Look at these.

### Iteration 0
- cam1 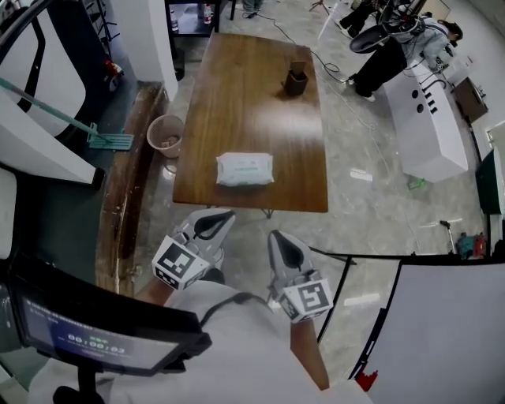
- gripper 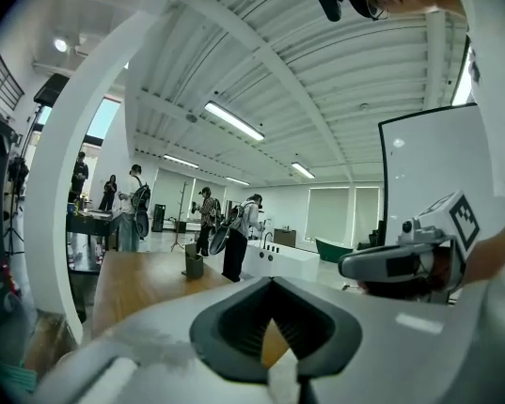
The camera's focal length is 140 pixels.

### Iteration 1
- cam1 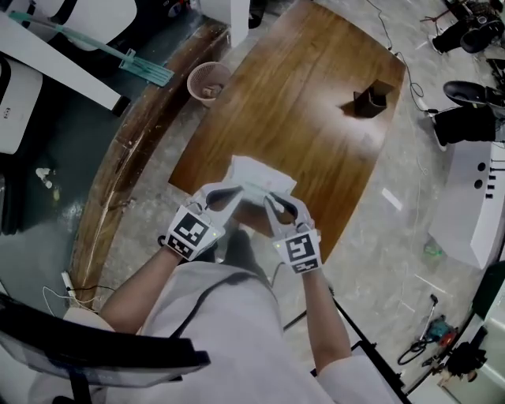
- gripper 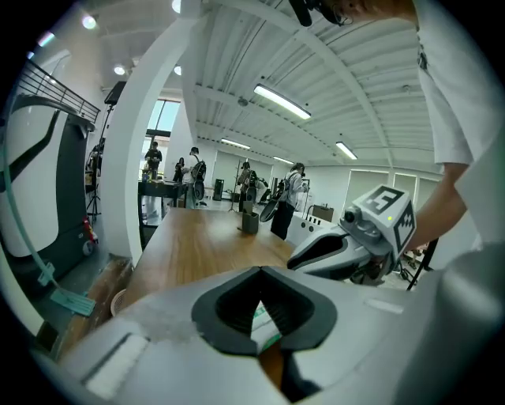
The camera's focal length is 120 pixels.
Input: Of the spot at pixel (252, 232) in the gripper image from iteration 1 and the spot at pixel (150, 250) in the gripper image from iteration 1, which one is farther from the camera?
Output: the spot at pixel (252, 232) in the gripper image from iteration 1
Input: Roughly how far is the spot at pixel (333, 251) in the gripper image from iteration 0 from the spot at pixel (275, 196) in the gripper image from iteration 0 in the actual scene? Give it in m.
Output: 2.71 metres
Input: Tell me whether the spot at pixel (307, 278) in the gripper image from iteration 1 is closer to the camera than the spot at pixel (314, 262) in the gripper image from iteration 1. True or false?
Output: true
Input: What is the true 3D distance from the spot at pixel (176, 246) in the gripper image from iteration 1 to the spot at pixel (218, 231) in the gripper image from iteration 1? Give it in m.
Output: 0.23 metres
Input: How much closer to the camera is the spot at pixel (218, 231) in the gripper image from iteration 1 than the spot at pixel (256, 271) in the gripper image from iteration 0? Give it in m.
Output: 1.82 metres
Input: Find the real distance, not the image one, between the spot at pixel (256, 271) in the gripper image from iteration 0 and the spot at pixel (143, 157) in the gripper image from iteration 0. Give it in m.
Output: 5.20 metres
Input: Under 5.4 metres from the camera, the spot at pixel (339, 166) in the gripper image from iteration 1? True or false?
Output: true
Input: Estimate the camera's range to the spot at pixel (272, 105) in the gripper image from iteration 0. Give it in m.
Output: 2.04 metres
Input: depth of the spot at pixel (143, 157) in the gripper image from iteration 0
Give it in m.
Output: 4.31 metres
